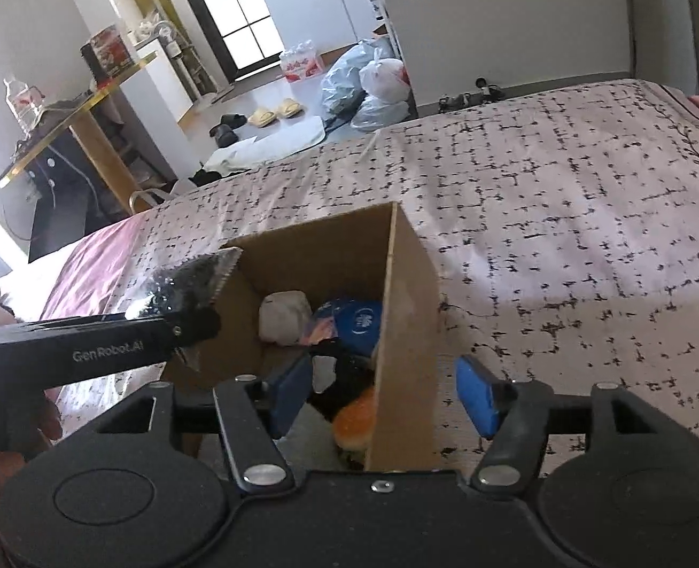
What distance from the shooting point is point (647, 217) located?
0.918 feet

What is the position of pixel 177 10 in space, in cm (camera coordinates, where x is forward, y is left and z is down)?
(243.1, 145.4, -215.8)

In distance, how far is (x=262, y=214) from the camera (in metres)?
0.523

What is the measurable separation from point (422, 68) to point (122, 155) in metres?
1.225

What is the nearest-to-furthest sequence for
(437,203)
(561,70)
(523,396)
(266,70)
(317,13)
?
1. (523,396)
2. (437,203)
3. (561,70)
4. (317,13)
5. (266,70)

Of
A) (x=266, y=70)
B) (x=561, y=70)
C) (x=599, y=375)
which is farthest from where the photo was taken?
(x=266, y=70)

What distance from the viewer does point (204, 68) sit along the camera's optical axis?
2.783 metres

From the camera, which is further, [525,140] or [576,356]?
[525,140]

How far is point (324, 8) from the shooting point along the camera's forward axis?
2.085m

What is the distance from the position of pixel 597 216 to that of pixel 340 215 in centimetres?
23.6

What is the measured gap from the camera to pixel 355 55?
1.465m

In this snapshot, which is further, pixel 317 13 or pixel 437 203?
pixel 317 13

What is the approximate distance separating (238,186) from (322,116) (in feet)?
4.360

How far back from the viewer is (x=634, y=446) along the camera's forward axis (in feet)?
0.174

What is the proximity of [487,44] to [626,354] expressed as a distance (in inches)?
53.20

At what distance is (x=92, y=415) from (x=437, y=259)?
0.426m

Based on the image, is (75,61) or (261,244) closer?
(261,244)

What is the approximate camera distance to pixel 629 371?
0.713 ft

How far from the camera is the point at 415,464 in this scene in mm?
183

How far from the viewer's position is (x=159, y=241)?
0.596m

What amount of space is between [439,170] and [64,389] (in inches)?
23.13

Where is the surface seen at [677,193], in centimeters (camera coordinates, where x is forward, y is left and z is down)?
(27.3, -30.7, -8.2)

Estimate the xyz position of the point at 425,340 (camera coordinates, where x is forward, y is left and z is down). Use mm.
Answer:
(234, -45, 34)
